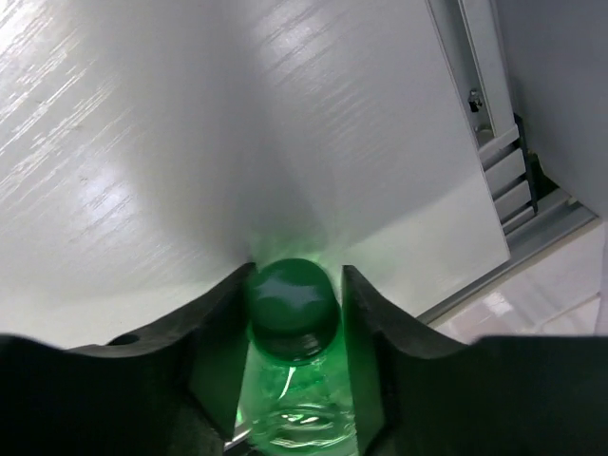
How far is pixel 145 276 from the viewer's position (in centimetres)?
13.5

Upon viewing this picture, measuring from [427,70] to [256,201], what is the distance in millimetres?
69

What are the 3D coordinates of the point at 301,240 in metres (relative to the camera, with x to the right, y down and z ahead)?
(-0.004, 0.006, 0.149)

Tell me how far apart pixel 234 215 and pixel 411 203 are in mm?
74

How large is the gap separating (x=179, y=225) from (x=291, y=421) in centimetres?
8.4

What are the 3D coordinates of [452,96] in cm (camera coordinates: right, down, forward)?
(4.7, -4.3, 12.4)

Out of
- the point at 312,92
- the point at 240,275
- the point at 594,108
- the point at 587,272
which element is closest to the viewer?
the point at 312,92

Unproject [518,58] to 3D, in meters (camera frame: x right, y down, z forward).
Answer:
(0.090, -0.073, 0.162)

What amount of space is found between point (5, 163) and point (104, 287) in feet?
0.179

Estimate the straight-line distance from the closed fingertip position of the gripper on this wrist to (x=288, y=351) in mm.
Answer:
35

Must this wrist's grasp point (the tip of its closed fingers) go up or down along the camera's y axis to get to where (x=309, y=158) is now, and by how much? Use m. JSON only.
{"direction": "up", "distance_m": 0.041}

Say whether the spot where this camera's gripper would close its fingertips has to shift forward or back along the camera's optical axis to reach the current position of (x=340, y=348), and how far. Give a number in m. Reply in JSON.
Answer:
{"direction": "back", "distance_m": 0.019}

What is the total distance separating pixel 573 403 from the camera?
30mm

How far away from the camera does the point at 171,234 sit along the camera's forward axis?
12.5cm

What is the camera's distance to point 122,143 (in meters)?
0.098

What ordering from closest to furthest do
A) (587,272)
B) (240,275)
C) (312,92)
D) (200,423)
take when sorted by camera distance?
1. (200,423)
2. (312,92)
3. (240,275)
4. (587,272)

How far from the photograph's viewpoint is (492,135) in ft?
0.569

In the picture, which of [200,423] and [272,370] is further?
[272,370]

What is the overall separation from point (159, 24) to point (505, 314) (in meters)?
0.272

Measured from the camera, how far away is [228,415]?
10.0 centimetres

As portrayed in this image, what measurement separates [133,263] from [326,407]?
3.42 inches

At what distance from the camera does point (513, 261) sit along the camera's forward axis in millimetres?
226

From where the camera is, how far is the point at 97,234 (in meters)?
0.115

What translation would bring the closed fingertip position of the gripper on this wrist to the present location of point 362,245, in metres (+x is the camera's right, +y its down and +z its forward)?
(0.028, -0.010, 0.015)

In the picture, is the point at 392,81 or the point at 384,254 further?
the point at 384,254

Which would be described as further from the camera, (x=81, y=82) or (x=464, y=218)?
(x=464, y=218)

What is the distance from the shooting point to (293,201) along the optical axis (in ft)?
0.436
